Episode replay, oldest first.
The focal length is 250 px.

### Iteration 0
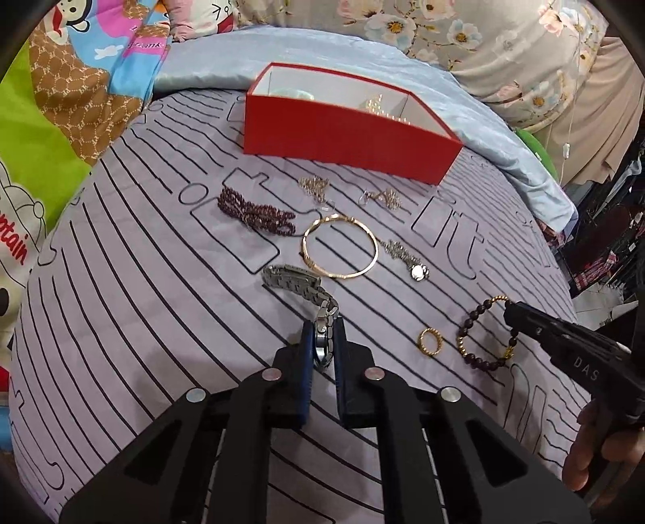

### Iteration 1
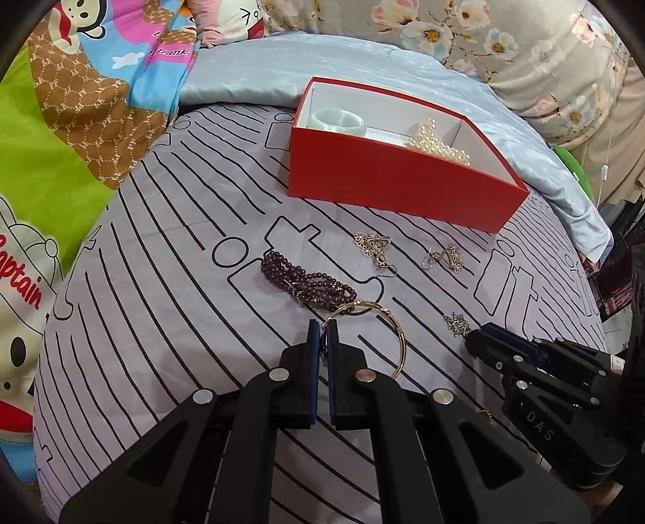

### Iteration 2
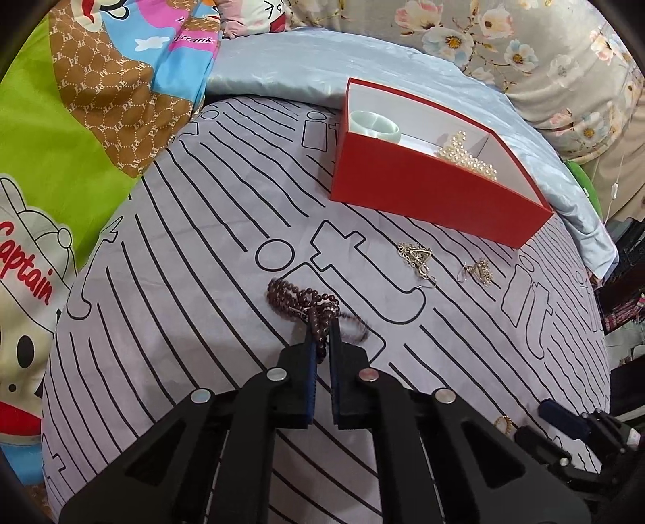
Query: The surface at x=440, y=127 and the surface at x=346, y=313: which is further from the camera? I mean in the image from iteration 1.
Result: That's the surface at x=440, y=127.
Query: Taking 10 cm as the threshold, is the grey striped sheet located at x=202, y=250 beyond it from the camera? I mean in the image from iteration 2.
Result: yes
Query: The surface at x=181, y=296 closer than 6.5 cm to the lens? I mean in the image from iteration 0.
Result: no
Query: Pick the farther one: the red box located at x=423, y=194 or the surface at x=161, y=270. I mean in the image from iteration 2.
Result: Probably the red box located at x=423, y=194.
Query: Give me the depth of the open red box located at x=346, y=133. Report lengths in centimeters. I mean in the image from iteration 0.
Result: Roughly 21.1 cm.
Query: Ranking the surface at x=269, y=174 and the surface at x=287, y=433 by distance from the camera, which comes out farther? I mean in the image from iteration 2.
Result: I'd go with the surface at x=269, y=174.
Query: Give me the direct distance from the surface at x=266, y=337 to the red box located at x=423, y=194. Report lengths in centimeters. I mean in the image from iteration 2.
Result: It's about 15.9 cm.
